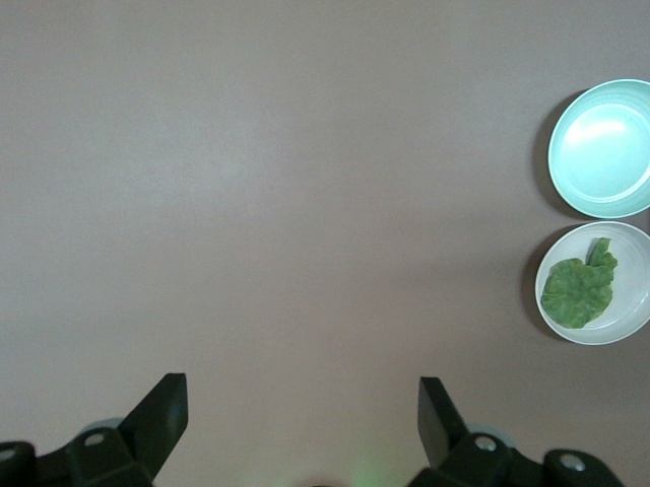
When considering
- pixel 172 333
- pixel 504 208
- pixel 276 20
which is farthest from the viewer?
pixel 172 333

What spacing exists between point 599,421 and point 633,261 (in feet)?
0.93

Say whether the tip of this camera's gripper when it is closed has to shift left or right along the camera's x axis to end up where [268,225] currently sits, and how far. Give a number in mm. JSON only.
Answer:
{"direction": "left", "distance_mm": 84}

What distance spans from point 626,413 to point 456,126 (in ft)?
1.85

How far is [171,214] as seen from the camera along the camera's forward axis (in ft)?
2.06

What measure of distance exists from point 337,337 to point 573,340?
0.38m

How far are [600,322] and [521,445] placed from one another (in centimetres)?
25.2

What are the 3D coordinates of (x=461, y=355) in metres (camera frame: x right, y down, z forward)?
(0.222, 0.180, 0.653)

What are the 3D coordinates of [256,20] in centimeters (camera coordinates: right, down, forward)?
(-10.6, -33.4, 57.5)

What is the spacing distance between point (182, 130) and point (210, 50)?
4.96 inches

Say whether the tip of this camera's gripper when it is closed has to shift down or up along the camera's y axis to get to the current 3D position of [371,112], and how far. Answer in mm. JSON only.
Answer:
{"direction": "up", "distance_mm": 267}

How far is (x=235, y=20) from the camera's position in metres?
0.57

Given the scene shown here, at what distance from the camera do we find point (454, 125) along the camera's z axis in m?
0.59

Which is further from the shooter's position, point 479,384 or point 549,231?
point 479,384

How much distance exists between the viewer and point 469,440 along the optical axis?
0.11m

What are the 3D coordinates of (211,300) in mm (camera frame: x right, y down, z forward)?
(-192, 87, 649)

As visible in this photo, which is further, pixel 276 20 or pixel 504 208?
pixel 504 208

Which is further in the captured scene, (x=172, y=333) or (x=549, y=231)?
(x=172, y=333)

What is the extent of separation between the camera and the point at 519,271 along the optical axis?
0.63m

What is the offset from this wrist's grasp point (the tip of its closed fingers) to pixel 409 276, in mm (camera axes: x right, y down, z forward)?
(141, -16, 469)

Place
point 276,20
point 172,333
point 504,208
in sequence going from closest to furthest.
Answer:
point 276,20 < point 504,208 < point 172,333

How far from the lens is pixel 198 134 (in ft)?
1.98

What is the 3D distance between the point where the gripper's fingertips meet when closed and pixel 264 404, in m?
0.56

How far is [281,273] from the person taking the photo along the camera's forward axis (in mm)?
638

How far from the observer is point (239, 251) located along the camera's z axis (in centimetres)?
63.4

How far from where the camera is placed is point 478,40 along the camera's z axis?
1.875 ft

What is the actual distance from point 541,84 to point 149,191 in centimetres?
62.0
